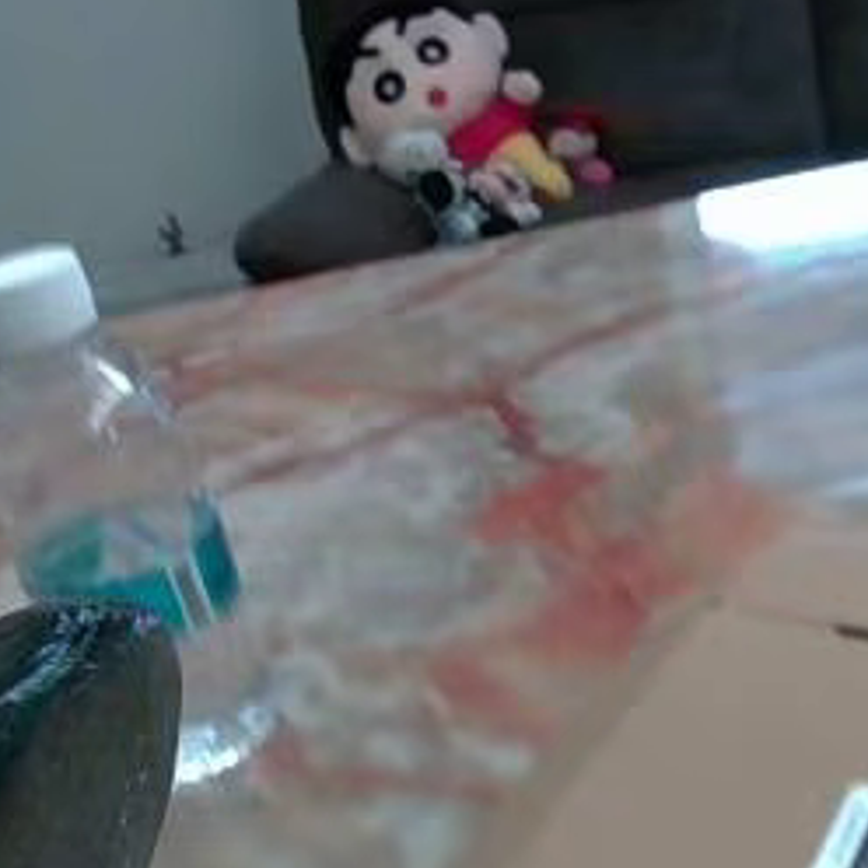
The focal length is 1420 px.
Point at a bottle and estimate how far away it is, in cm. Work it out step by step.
Location: (78, 460)
Opposite edges: (19, 562), (193, 471)
Apparent span = √((193 − 19)² + (562 − 471)²) = 196 px
Actual span ≈ 4.7 cm
Depth = focal length × actual span ÷ apparent span = 1420 × 4.7 ÷ 196 = 34.1 cm
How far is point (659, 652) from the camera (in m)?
0.369
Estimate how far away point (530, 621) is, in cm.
41.8
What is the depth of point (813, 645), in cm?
34.7
